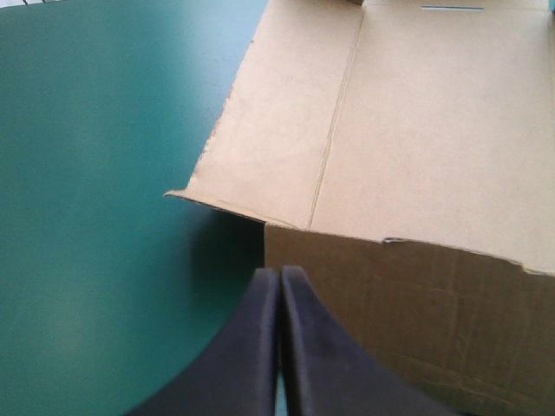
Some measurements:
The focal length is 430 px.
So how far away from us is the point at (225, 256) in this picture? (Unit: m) 0.315 metres
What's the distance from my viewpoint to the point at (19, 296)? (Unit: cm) 29.8 centimetres
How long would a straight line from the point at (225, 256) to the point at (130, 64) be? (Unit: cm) 31.3 centimetres
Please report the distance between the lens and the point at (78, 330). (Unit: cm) 27.9 centimetres
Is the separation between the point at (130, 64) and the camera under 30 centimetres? no
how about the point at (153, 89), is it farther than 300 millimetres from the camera yes
